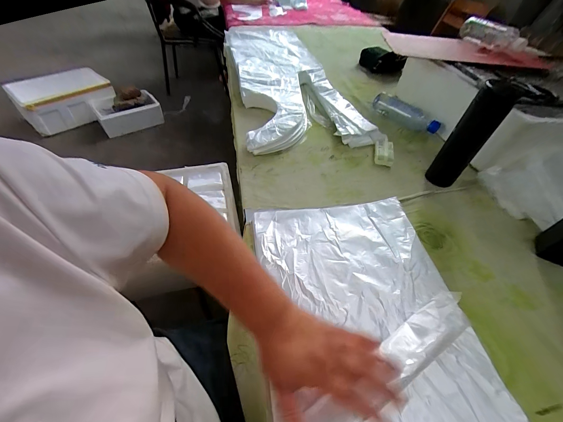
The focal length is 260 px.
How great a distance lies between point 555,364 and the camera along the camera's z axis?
36.2 cm

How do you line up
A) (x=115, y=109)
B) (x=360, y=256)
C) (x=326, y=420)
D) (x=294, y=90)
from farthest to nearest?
(x=115, y=109)
(x=294, y=90)
(x=360, y=256)
(x=326, y=420)

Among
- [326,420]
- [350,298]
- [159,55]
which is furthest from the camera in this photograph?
[159,55]

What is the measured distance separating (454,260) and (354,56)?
909mm

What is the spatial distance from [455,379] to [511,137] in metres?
0.499

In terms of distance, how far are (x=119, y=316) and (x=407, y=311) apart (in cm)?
37.7

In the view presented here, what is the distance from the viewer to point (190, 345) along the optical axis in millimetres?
440

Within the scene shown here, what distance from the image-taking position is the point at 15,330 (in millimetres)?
151

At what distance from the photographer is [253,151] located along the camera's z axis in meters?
0.638

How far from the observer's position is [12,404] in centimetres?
14.0

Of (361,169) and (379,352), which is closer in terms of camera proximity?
(379,352)

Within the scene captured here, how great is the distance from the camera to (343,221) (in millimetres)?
499

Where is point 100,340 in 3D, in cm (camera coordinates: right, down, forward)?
(-14.2, 10.1, 20.0)

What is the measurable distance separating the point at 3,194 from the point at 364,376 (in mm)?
367

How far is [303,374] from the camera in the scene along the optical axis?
0.930ft

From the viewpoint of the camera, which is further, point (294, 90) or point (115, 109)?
point (115, 109)

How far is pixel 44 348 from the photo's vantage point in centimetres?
16.2

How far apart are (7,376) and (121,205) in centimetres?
14.1

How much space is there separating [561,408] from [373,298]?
0.259 metres

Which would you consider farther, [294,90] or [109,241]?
[294,90]

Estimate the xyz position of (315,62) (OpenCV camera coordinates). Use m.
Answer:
(0.136, -0.589, 1.015)

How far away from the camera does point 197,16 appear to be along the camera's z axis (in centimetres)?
169.4

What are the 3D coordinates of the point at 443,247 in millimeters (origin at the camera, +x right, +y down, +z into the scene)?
(310, 71, 490)
